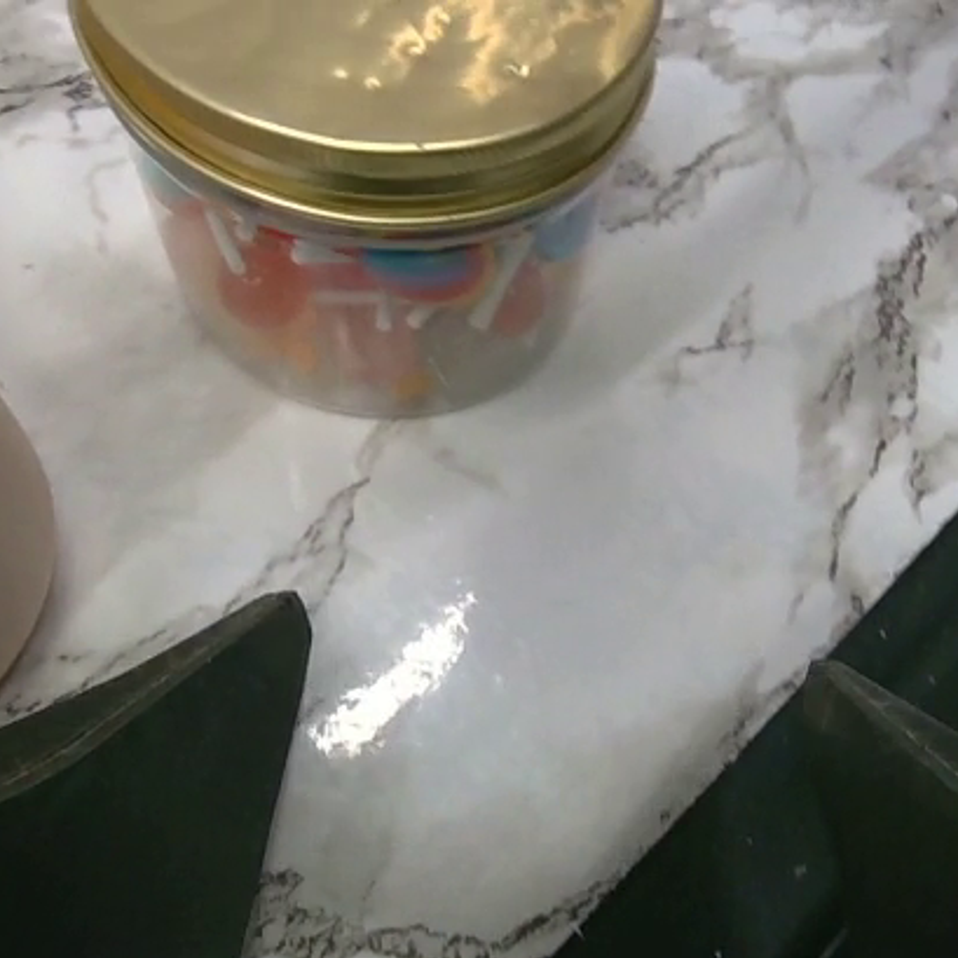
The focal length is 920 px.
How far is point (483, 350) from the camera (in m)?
0.161
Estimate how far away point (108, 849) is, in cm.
9.3
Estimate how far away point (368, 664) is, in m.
0.155
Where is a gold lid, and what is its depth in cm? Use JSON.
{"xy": [382, 115], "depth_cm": 11.4}
